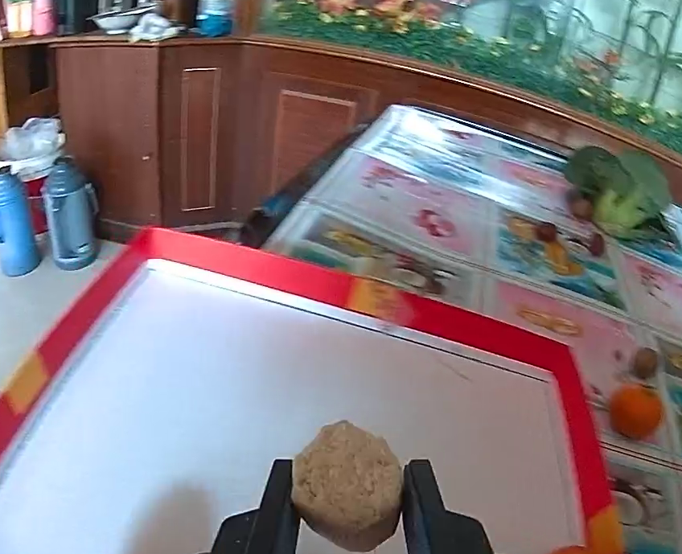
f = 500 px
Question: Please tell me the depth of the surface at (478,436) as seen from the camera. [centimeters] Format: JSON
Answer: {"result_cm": 22.9}

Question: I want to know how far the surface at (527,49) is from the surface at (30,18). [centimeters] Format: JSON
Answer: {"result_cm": 153.8}

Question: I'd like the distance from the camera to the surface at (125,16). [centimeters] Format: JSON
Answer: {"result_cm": 118.7}

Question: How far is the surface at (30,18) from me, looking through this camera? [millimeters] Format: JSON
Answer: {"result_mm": 1243}

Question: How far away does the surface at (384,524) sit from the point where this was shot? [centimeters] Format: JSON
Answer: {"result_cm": 9.8}

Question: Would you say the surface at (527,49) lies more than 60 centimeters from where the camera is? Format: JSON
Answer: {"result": true}

